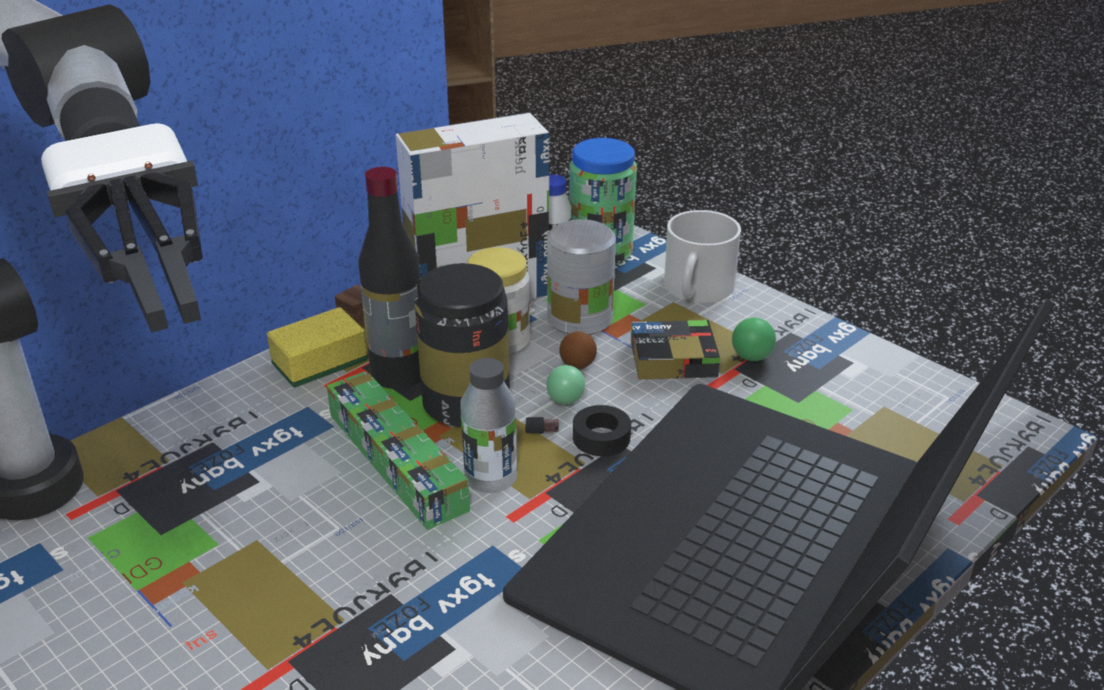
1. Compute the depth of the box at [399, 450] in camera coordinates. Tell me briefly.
105.0 cm, roughly.
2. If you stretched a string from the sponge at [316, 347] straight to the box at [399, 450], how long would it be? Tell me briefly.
It comes to 19.7 cm.
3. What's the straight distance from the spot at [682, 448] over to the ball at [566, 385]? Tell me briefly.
Estimated: 13.5 cm.
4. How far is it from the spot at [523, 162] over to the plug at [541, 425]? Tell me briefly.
About 29.8 cm.
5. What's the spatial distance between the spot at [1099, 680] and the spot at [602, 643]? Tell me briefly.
Estimated: 134.6 cm.
